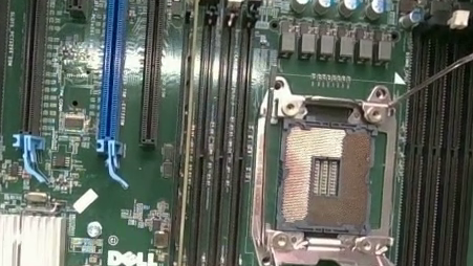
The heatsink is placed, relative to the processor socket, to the left in this shot.
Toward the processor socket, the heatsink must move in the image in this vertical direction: up.
